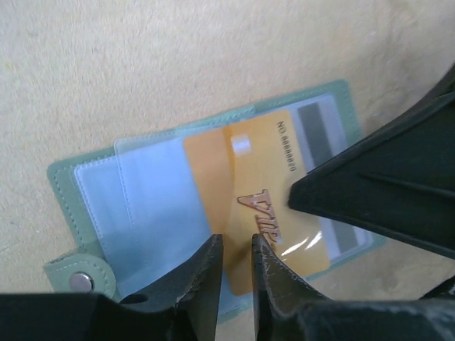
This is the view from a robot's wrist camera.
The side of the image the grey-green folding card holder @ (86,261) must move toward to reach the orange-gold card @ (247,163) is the right.
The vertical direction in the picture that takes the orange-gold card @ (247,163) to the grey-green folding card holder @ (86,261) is down.
